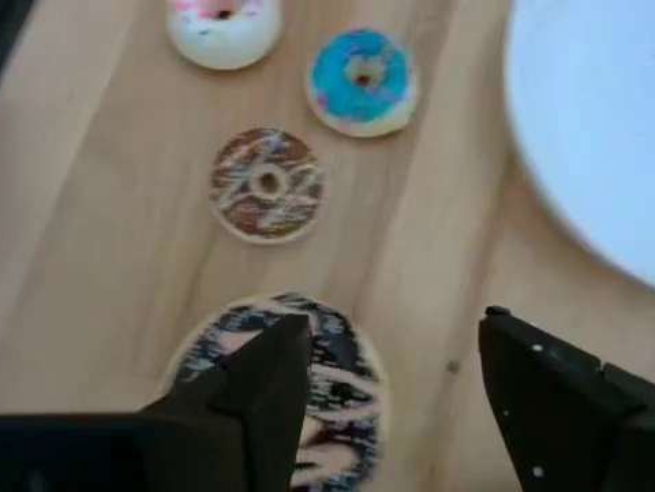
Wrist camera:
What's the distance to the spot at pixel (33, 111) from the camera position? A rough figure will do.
19 cm

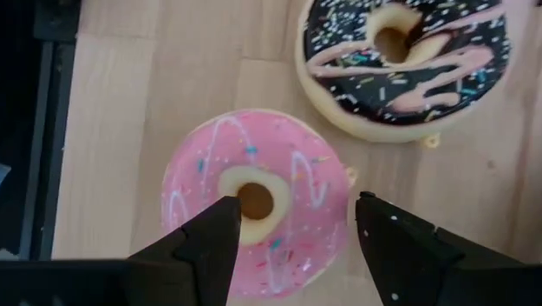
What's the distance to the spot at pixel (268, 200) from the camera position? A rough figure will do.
11 cm

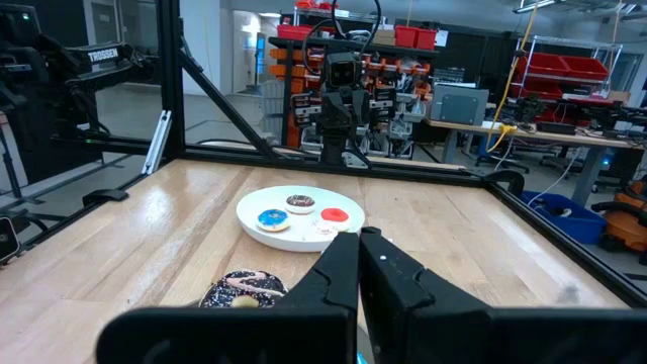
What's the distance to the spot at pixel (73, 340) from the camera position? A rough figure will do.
27 cm

